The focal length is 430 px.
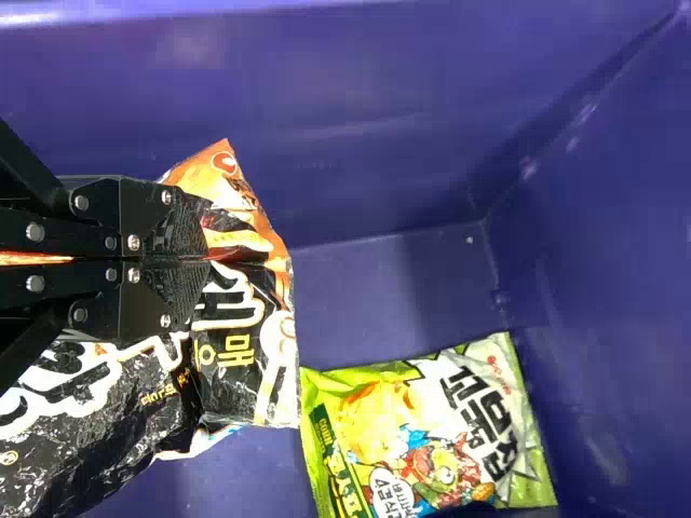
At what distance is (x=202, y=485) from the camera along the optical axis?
251mm

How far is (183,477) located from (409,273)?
0.19 metres

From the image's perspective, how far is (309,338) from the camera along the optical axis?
275 millimetres

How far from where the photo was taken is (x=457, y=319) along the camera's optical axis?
0.29 metres

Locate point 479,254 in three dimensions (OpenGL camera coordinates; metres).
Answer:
(0.093, 0.002, -0.307)

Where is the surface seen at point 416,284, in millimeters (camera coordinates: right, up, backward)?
(45, -19, -295)

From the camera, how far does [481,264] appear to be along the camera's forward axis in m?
0.30

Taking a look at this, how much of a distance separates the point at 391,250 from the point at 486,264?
0.229 ft

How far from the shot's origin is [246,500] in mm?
252

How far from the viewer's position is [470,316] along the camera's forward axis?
293mm

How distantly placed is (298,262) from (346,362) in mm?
73

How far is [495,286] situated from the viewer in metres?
0.30

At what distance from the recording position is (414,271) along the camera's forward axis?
29.8 centimetres

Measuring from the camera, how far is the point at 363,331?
28.0 cm

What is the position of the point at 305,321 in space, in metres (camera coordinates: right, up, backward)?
(-0.030, -0.042, -0.278)
